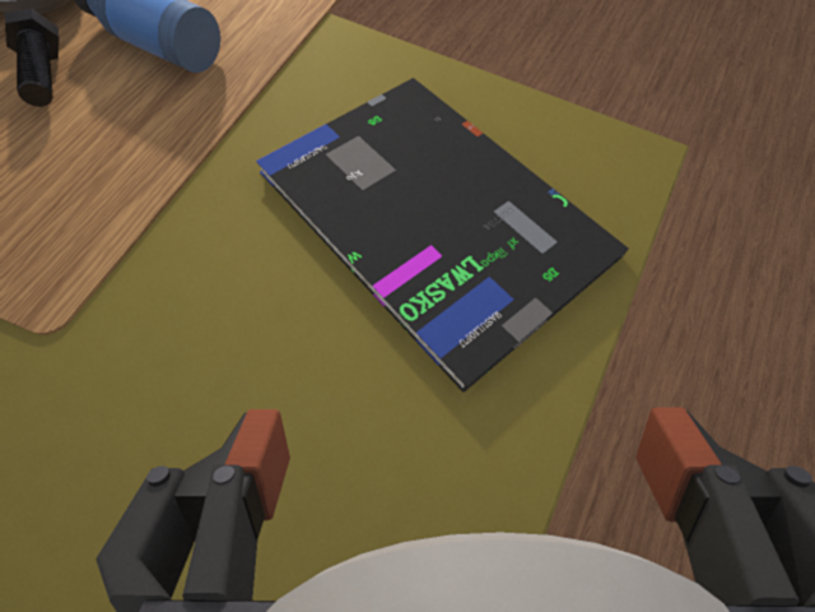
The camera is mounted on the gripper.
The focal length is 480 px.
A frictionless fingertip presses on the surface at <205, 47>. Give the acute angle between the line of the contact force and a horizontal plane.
0°

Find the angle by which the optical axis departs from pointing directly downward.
29°

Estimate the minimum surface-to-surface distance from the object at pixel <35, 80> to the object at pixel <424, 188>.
156 millimeters

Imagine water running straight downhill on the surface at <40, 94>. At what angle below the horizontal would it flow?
90°

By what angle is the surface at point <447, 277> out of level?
0°

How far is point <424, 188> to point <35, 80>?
274 millimeters

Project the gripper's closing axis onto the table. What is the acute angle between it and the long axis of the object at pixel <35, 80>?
68°

